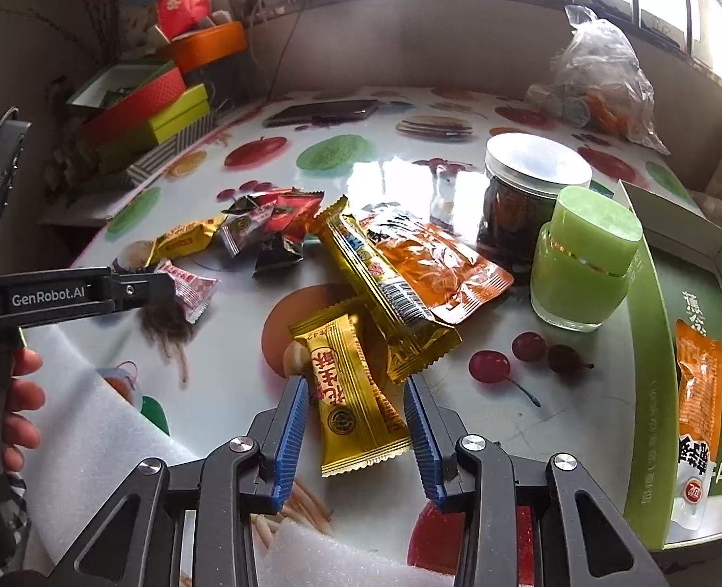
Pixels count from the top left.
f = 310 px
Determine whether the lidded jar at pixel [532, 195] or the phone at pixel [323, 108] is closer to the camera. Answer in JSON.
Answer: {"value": "lidded jar"}
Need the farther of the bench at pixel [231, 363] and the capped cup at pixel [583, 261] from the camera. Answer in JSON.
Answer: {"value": "bench"}
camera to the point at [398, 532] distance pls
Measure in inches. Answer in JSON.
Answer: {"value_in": 3.9}
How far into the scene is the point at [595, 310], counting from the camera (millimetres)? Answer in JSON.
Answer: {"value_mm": 124}
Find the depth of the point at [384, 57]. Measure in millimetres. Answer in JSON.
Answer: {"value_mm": 483}
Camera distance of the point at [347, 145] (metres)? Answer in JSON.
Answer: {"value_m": 0.320}
